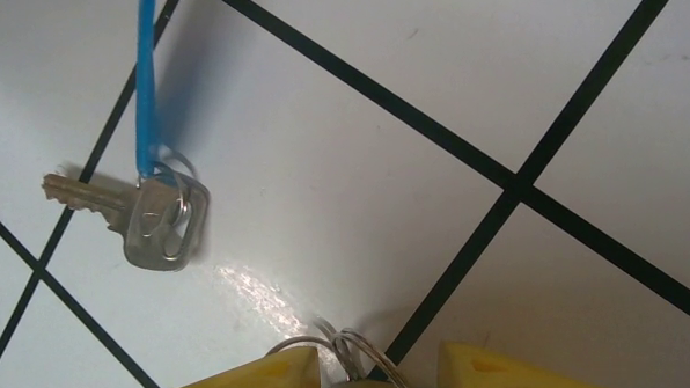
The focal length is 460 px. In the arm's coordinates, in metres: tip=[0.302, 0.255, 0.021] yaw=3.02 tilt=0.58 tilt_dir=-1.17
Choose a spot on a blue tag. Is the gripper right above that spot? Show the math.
Blue tag: at (148, 145)
Going straight down, the gripper lands at: (391, 353)
Offset right in the picture ≈ -0.060 m
Offset up in the picture ≈ 0.050 m
Picture right, in the arm's axes = (cos(yaw), sin(yaw)) = (cos(3.02), sin(3.02)) = (-0.993, 0.121)
Picture up, in the arm's axes = (-sin(yaw), cos(yaw)) = (-0.121, -0.993)
Move = offset right × picture right + offset up × picture up = -0.060 × (-0.993, 0.121) + 0.050 × (-0.121, -0.993) = (0.054, -0.057) m
Target = tip + move = (0.302, 0.255) + (0.054, -0.057) = (0.356, 0.198) m
Length of the move = √(0.054² + (-0.057)²) = 0.079 m
Lined up (within 0.02 m)? 0.079 ≥ 0.02, so no
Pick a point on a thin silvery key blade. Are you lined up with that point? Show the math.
Thin silvery key blade: at (79, 195)
Going straight down, the gripper lands at: (391, 353)
Offset right in the picture ≈ -0.089 m
Offset up in the picture ≈ 0.038 m
Picture right, in the arm's axes = (cos(yaw), sin(yaw)) = (cos(3.02), sin(3.02)) = (-0.993, 0.121)
Picture up, in the arm's axes = (-sin(yaw), cos(yaw)) = (-0.121, -0.993)
Move = offset right × picture right + offset up × picture up = -0.089 × (-0.993, 0.121) + 0.038 × (-0.121, -0.993) = (0.084, -0.049) m
Target = tip + move = (0.302, 0.255) + (0.084, -0.049) = (0.386, 0.206) m
Length of the move = √(0.084² + (-0.049)²) = 0.097 m
Lined up (within 0.02 m)? 0.097 ≥ 0.02, so no
